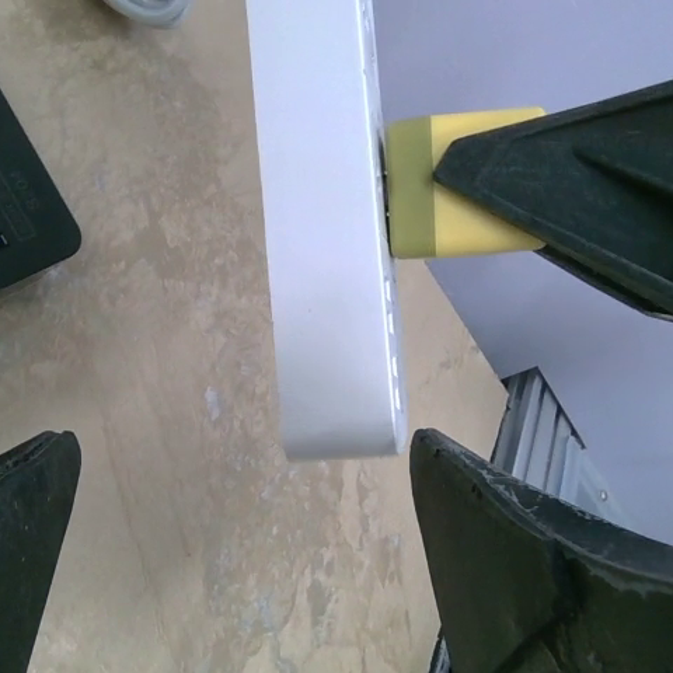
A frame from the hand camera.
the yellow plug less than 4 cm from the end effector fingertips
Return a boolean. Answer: False
